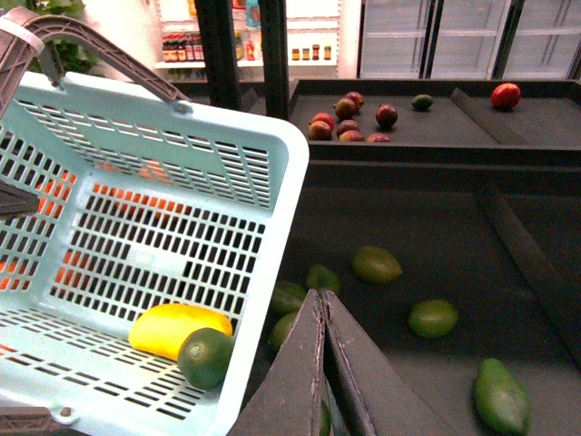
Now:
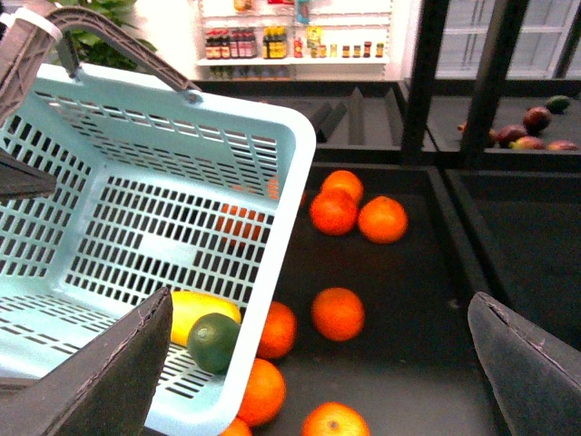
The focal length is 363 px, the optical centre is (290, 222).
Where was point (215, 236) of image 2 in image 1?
[205, 246]
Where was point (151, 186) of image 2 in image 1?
[138, 195]
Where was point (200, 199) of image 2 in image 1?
[189, 208]
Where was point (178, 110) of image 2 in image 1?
[166, 120]
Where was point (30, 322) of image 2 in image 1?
[13, 340]
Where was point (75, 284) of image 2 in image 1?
[60, 297]
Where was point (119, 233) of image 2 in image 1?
[106, 243]
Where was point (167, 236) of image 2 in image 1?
[156, 246]
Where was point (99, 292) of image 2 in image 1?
[85, 305]
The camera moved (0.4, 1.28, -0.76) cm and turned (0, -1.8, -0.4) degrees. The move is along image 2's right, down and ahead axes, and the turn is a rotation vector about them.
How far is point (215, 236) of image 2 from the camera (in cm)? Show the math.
In image 1: (205, 246)
Lens distortion: small
Without the rotation = (205, 246) rotated by (0, 1.8, 0.4) degrees = (217, 245)
Parallax in y = 245 − 236 = 9 px, too small to triangulate
Depth by eye ≈ 53.7 cm
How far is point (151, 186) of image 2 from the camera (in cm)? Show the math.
In image 1: (138, 195)
Lens distortion: small
Without the rotation = (138, 195) rotated by (0, 1.8, 0.4) degrees = (151, 194)
Parallax in y = 194 − 186 = 8 px, too small to triangulate
Depth by eye ≈ 55.6 cm
